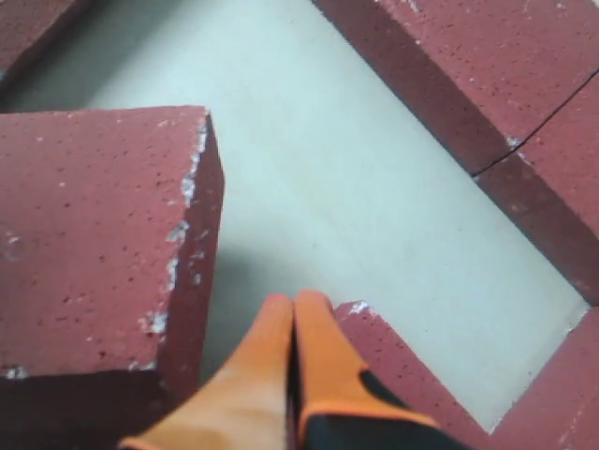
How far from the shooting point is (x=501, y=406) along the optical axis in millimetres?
268

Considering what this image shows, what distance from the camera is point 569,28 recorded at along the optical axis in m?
0.282

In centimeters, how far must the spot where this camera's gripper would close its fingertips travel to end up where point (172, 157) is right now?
6.2

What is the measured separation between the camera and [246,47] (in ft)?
1.010

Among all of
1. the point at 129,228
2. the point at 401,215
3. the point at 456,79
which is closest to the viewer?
the point at 129,228

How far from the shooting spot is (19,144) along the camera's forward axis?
0.143m

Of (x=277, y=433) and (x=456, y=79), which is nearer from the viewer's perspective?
(x=277, y=433)

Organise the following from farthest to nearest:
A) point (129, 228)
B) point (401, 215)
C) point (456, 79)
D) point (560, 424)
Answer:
1. point (401, 215)
2. point (456, 79)
3. point (560, 424)
4. point (129, 228)

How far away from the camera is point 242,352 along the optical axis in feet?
0.282

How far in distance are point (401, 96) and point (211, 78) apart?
124 mm

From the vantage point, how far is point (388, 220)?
289 mm

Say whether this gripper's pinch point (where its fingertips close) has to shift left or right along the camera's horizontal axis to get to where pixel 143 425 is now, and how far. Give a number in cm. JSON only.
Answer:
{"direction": "left", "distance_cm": 3.9}

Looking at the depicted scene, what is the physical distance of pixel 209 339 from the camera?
0.847 feet

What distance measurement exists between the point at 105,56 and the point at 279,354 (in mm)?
268

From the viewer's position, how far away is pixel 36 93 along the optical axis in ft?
0.923

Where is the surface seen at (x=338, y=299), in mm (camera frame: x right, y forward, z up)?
(24, 273, -55)

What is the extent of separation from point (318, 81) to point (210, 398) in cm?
26.5

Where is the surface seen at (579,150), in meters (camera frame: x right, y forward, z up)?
(0.158, 0.262, 0.031)

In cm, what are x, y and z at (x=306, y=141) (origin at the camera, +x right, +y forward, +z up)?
(0.5, 29.6, 4.2)

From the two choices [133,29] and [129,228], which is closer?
[129,228]

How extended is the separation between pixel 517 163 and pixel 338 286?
0.123 meters

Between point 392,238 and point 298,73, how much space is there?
125mm

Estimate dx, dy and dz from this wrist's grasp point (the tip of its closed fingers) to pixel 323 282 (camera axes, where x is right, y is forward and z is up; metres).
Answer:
(0.015, 0.154, -0.014)

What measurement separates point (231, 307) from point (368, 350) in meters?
0.084

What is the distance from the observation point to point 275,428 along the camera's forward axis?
63 mm

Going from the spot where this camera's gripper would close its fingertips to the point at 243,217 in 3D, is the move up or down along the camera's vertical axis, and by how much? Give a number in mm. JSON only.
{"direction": "up", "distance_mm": 25}

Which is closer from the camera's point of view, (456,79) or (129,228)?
(129,228)
